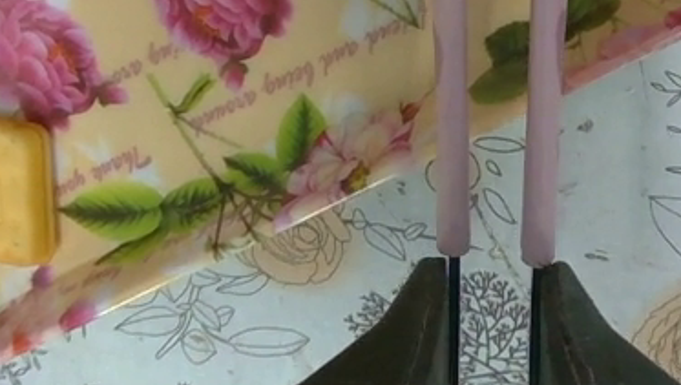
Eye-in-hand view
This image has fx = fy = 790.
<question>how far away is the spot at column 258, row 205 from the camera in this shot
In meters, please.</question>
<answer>0.183 m</answer>
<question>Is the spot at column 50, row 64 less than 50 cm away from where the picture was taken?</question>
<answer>yep</answer>
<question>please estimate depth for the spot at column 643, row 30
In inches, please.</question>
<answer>5.7 in</answer>
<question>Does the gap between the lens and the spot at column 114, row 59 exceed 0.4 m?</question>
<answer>nope</answer>
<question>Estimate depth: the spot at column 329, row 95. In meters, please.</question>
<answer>0.179 m</answer>
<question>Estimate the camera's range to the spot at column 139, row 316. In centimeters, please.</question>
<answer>21.5 cm</answer>
